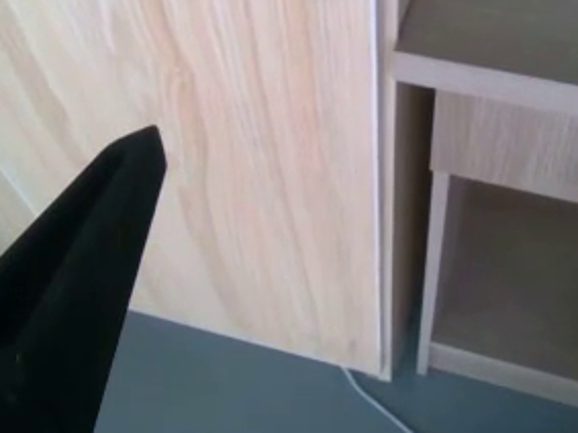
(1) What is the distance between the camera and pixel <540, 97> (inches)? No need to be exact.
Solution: Approx. 17in.
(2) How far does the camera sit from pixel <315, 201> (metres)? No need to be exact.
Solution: Approx. 0.64m.
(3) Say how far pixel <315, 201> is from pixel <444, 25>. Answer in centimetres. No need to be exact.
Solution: Approx. 23cm.
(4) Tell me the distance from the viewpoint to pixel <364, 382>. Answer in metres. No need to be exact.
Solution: Approx. 1.06m.
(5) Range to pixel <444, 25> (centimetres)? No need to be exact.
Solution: Approx. 46cm.
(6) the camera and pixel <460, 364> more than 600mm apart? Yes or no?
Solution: Yes.
